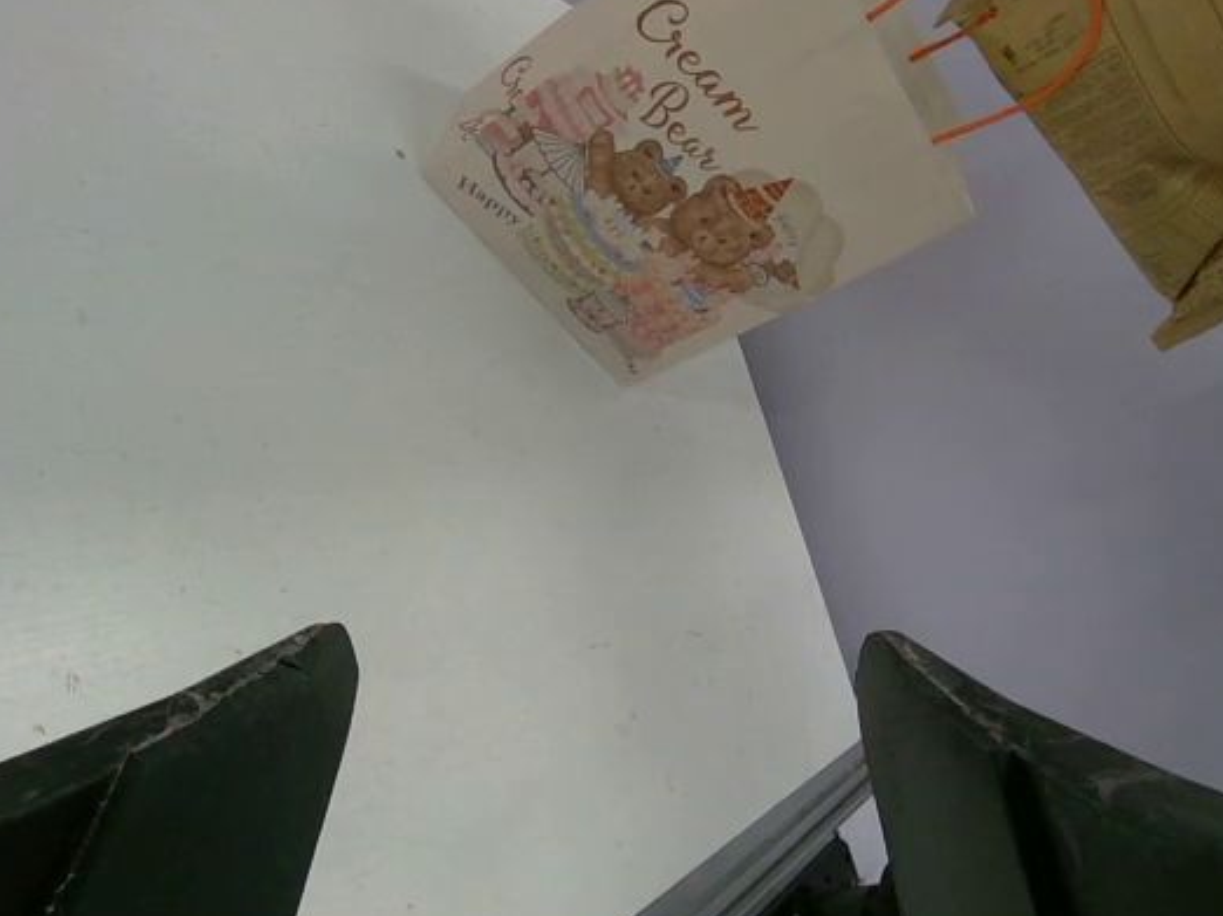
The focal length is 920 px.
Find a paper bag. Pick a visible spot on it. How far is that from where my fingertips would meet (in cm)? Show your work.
Where the fingertips would meet: pixel (600, 649), depth: about 14.9 cm
Paper bag: pixel (706, 151), depth: about 52.8 cm
Forward = object depth - fingertip depth = 52.8 - 14.9 = 37.9 cm
Right of the fingertips: about 4.7 cm
Down from the fingertips: about -24.4 cm
Total distance = sqrt(forward^2 + right^2 + down^2) = sqrt(37.9^2 + 4.7^2 + (-24.4)^2) = 45.3 cm
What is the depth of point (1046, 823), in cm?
8.1
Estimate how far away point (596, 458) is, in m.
0.637
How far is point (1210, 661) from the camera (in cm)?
74.4
